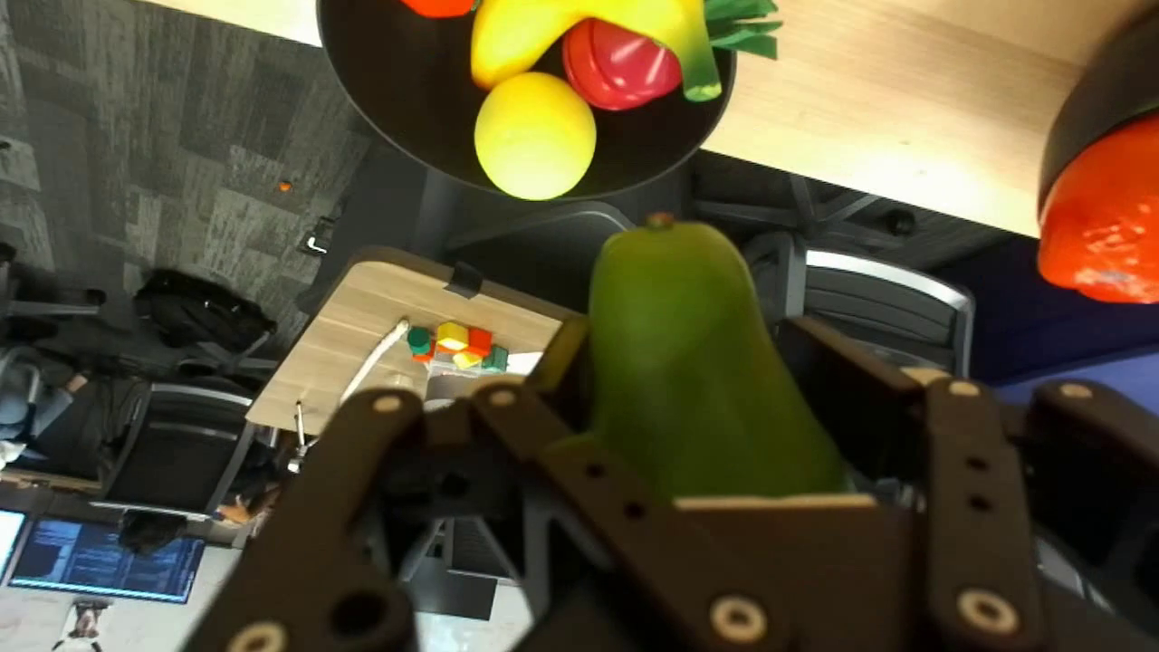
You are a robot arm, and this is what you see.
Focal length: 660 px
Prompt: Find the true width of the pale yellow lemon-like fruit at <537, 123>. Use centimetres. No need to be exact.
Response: approximately 6 cm

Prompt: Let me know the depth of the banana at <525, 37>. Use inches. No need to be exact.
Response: approximately 11 in

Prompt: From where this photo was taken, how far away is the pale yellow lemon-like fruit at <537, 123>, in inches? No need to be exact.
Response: approximately 12 in

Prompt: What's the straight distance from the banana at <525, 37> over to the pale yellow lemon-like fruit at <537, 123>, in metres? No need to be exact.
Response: approximately 0.04 m

